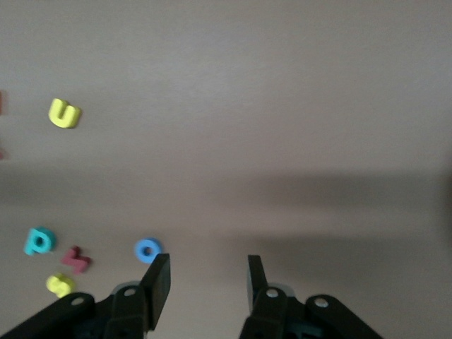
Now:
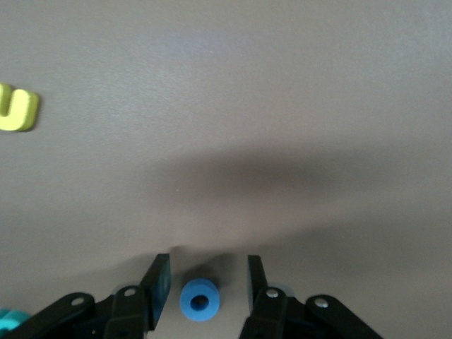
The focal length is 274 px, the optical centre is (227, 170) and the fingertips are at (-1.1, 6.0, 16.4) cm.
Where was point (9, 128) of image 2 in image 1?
[61, 126]
